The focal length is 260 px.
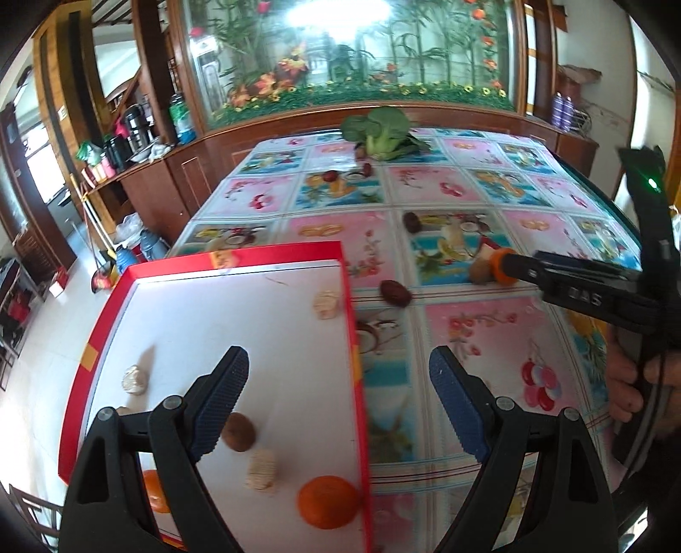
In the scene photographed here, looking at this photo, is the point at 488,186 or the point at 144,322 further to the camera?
the point at 488,186

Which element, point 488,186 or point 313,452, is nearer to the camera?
point 313,452

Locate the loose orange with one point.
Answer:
(497, 269)

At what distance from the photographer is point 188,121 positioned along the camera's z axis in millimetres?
1043

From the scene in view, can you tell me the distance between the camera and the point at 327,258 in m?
0.253

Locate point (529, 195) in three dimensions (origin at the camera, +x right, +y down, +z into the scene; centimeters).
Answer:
(31.5, -14.0, 33.0)

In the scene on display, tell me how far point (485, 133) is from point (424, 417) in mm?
663

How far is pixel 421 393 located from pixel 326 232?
0.206 meters

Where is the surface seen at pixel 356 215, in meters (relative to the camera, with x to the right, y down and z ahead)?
(0.023, -0.081, 0.320)

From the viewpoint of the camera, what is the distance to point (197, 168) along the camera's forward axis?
1210mm

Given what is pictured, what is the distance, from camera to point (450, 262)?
24.8 cm

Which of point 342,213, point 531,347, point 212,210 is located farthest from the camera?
point 212,210

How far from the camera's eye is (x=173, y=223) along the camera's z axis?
134.8cm

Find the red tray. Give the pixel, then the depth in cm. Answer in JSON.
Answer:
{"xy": [238, 257], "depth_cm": 24.8}

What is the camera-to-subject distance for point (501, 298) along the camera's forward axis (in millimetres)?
208

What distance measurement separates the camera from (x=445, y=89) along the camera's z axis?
3.315 feet

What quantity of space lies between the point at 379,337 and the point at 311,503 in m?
0.133

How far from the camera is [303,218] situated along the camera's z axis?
32.9cm

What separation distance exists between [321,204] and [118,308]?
11.53 inches
